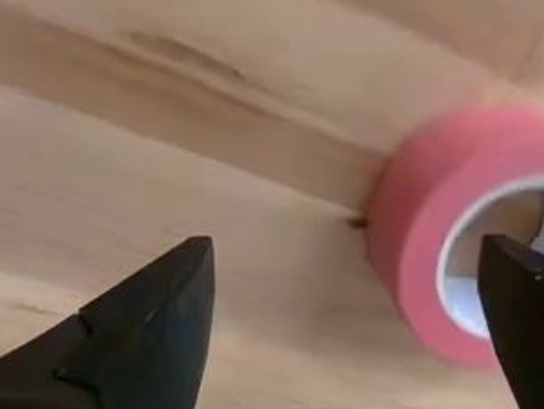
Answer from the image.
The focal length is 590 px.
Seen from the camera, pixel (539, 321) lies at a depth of 3.3 inches.
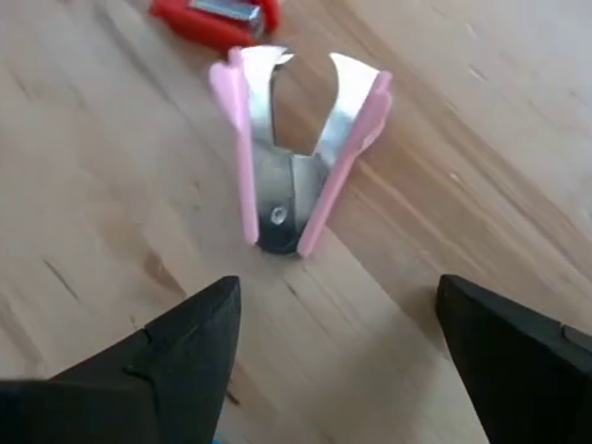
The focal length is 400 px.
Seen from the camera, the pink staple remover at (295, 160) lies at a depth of 4.5 inches.
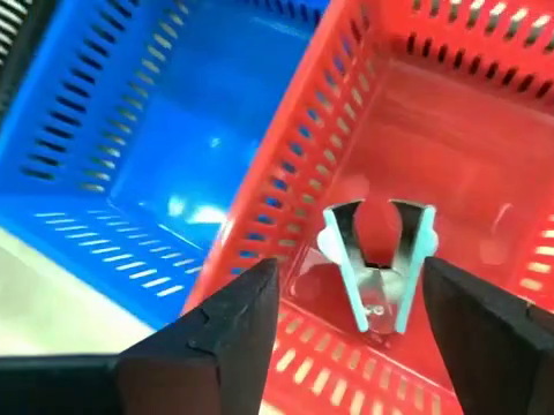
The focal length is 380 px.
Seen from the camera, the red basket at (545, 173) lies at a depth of 5.5 inches.
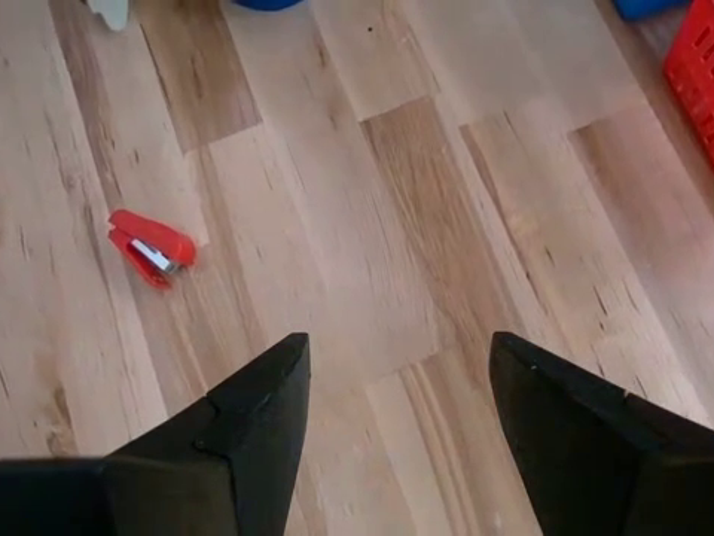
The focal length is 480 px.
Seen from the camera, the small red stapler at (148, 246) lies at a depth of 8.7 inches.
